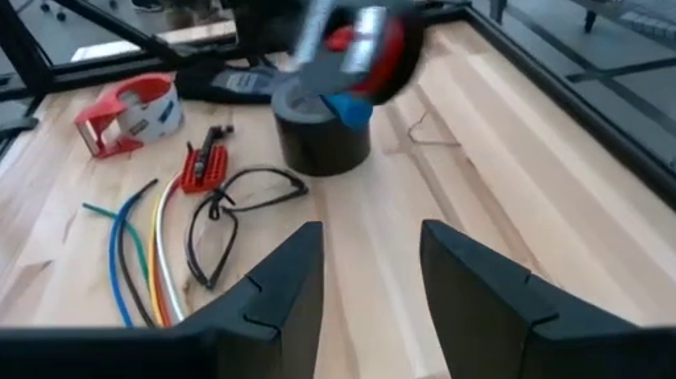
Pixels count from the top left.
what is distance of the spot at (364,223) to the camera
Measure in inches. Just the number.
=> 16.4
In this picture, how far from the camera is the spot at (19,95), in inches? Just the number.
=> 26.9
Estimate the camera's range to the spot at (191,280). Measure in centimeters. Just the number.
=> 38.4
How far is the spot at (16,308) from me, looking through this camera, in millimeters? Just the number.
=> 381
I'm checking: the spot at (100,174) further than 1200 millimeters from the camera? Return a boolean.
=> False
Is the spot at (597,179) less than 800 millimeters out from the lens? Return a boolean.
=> True
